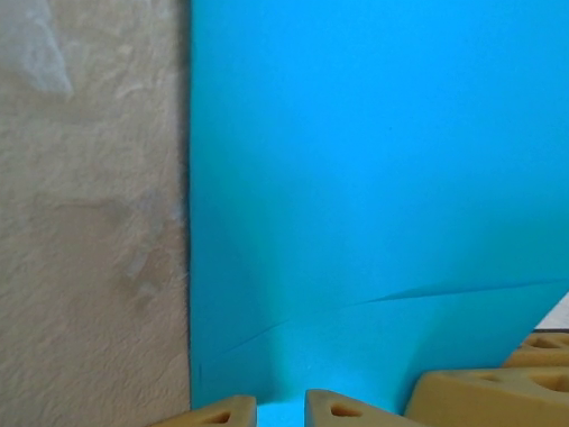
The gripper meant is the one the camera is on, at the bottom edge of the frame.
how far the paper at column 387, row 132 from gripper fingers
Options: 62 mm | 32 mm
62 mm
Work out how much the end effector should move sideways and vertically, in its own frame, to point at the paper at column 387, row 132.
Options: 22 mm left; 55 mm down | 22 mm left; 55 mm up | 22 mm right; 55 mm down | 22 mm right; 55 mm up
22 mm right; 55 mm up
